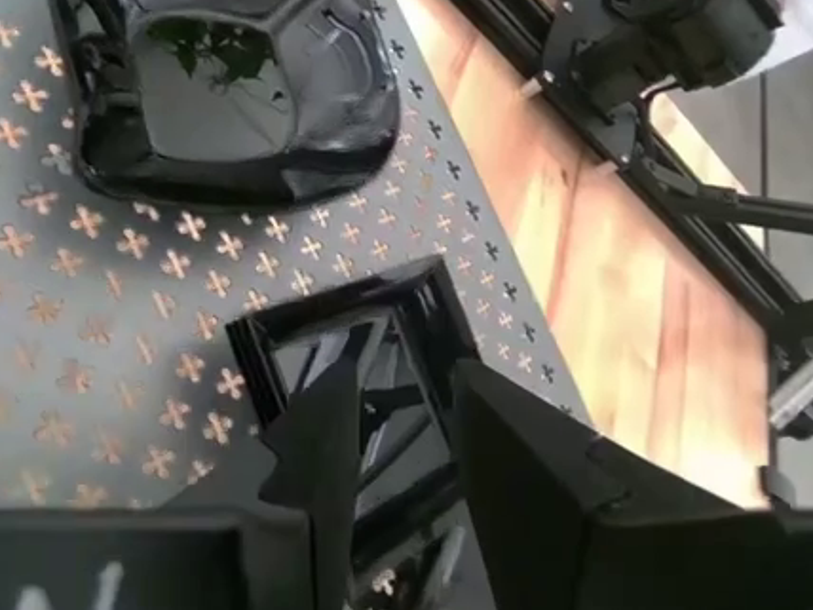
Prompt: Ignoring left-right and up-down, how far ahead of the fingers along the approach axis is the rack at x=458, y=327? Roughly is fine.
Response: Looking down the gripper's axis, the fingertips are behind the rack at x=458, y=327 by 5 cm.

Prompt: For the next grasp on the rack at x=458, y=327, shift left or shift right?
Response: Relative to the end effector, the rack at x=458, y=327 falls on the right.

